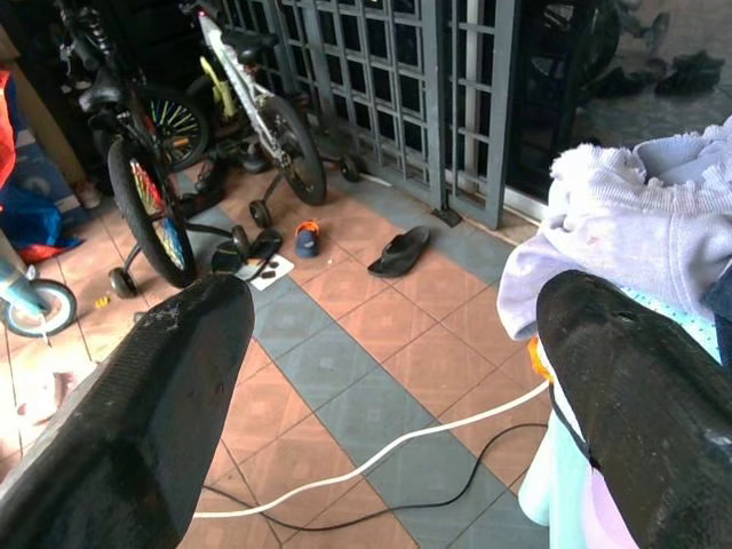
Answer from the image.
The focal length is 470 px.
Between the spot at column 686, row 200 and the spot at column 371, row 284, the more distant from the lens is the spot at column 371, row 284.
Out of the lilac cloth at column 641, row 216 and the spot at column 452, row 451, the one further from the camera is the spot at column 452, row 451.
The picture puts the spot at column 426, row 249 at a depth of 51 in.
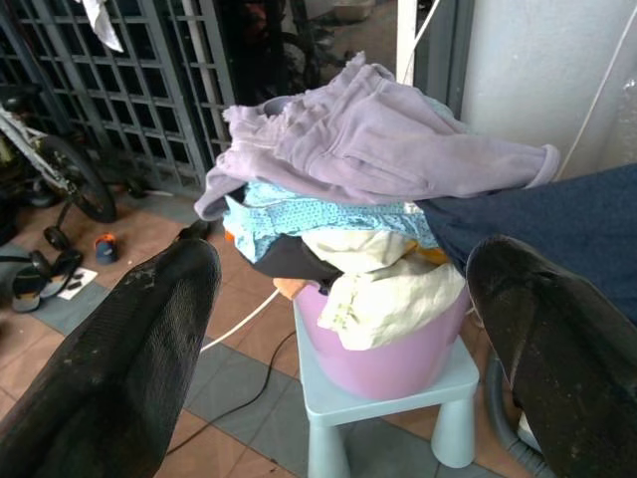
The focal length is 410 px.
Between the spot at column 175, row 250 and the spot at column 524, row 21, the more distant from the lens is the spot at column 524, row 21.
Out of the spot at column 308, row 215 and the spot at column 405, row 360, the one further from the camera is the spot at column 405, row 360.
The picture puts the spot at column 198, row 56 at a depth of 50 in.
